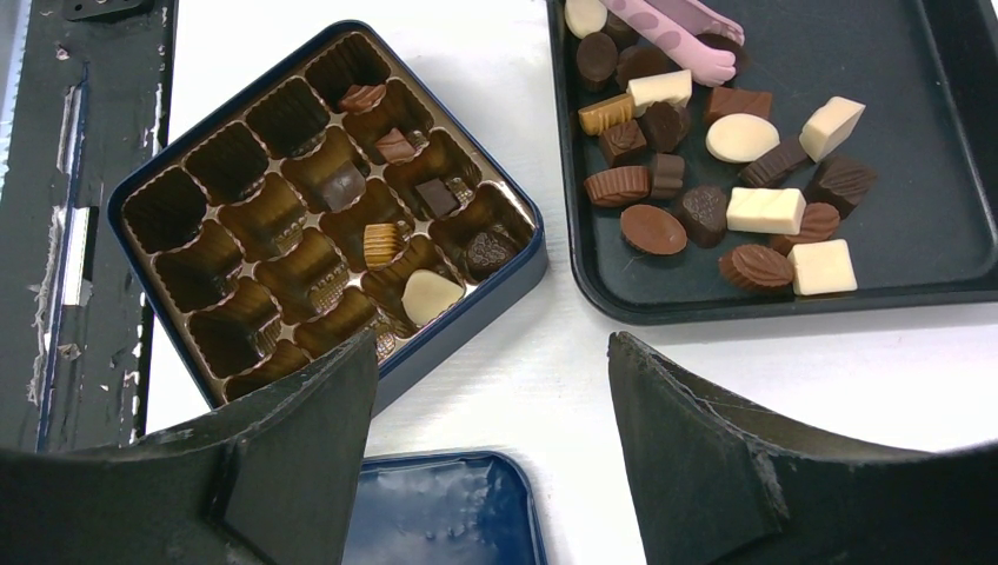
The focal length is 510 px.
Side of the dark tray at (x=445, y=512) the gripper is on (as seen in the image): right
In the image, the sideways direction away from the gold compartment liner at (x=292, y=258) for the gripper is right.
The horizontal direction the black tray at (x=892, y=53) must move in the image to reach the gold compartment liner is left.
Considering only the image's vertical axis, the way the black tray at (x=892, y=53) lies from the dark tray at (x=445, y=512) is up.
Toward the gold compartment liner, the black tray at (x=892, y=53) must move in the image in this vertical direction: down.
